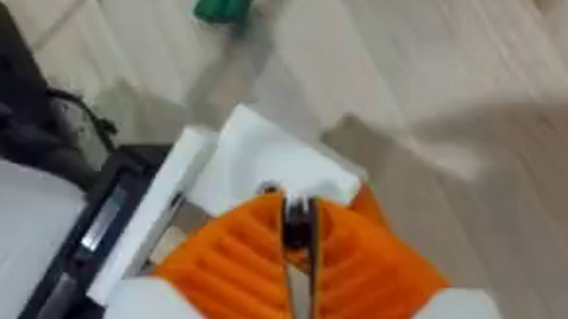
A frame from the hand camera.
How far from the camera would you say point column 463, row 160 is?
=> 40.3cm
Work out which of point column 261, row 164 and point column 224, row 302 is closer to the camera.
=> Point column 224, row 302
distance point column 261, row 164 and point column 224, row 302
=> 9.4cm
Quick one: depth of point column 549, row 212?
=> 39.2cm
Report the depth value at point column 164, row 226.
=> 25.2cm
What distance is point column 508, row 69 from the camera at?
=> 39.4cm
